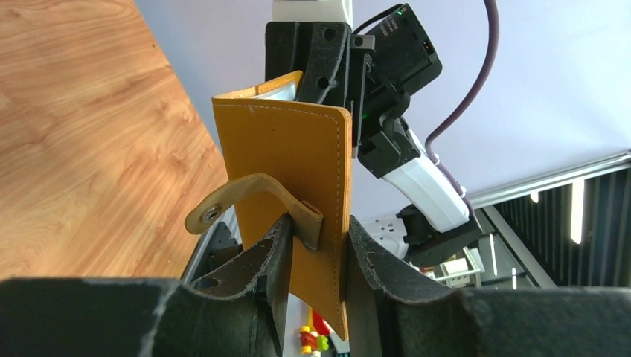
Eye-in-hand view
what is distance of the spot at <45, 76> to the camera
Give it in centimeters. No need to be exact. Number only.
=> 36
what is distance of the spot at <260, 169> to the camera
Give it in centimeters. No need to be exact. Number only.
=> 14
what is distance of the spot at <102, 237> to the camera
Give it in centimeters. No need to be exact. Number only.
=> 37
